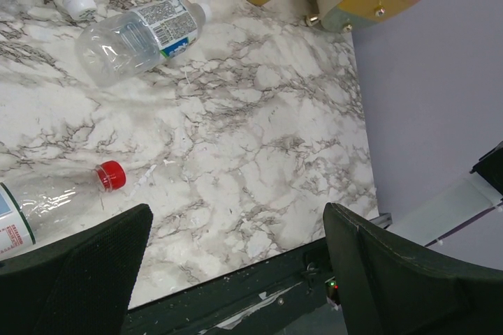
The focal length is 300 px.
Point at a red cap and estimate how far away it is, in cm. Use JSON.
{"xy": [110, 171], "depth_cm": 32.1}
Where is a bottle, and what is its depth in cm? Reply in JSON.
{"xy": [8, 214], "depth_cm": 24.5}
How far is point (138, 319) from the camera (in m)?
0.366
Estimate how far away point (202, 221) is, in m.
0.444
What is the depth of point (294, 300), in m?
0.553
